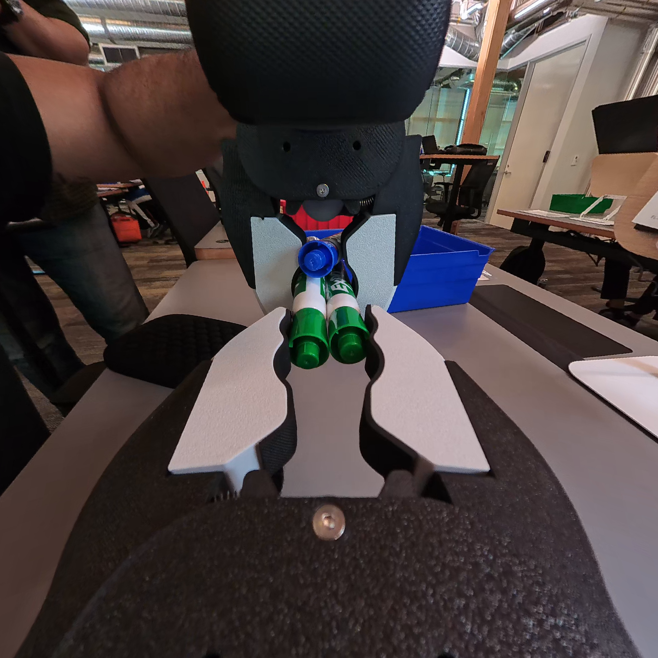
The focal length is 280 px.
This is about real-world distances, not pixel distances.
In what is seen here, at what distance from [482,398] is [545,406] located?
29.0cm

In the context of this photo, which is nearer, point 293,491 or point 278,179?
point 278,179

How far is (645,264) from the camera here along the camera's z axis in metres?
1.29

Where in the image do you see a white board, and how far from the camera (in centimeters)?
[619,388], 31.2 centimeters

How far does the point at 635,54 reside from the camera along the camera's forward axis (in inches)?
134.88

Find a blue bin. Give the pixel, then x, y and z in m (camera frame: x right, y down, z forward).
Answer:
(438, 270), at (0.175, -0.093, 0.442)

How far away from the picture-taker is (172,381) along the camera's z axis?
304 millimetres

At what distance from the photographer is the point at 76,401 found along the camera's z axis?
1.319 ft

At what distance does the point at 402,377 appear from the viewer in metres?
0.09

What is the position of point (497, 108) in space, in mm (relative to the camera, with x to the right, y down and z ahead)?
(3049, -3990, 4987)

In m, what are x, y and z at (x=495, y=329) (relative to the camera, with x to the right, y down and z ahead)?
(0.260, 0.001, 0.430)

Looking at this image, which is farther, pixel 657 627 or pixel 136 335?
pixel 136 335

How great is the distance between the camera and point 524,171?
459.2cm

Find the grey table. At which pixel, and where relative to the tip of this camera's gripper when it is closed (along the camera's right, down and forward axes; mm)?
[574,459], offset (213, 121, 94)

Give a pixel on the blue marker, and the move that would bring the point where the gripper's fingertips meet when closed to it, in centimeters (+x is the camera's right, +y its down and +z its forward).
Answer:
[315,259], offset (-0.6, -2.6, -0.7)

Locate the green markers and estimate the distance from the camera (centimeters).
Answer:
(309, 332), 10.9 centimeters

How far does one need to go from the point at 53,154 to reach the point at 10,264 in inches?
25.98

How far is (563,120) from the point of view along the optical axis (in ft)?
12.58

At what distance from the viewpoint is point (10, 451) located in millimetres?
224

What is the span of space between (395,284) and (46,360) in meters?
0.84

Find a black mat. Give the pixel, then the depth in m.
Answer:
(545, 327), 0.438 m

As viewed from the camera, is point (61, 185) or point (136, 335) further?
point (61, 185)

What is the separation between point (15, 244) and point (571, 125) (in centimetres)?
578.7
